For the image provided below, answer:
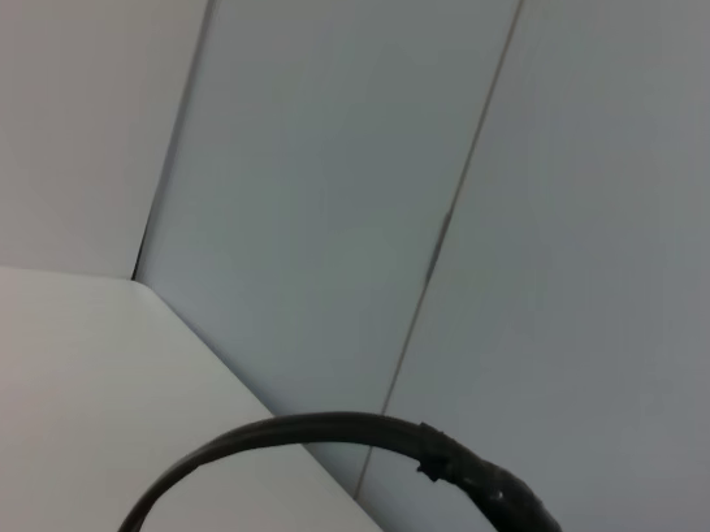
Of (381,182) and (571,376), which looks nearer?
(571,376)

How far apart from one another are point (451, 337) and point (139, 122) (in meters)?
0.413

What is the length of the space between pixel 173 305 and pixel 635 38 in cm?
49.8

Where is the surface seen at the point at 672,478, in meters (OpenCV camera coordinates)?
(0.152, 0.101, 0.381)

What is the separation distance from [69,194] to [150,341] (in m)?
0.173

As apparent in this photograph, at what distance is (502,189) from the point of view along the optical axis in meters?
0.471

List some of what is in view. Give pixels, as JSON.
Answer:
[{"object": "handle", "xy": [368, 436]}]

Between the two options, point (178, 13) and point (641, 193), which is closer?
point (641, 193)

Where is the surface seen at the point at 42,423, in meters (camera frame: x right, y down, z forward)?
(-0.196, 0.098, 0.501)

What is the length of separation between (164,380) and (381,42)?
0.304 meters

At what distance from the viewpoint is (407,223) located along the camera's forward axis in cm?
52.9

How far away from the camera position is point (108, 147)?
0.745m

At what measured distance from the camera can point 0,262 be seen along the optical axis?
0.733 meters

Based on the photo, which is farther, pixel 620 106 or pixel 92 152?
pixel 92 152

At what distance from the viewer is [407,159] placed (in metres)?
0.533

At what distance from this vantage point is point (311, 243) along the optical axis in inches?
23.85

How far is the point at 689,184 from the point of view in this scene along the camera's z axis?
1.264 ft

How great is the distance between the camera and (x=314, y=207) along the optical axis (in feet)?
1.993
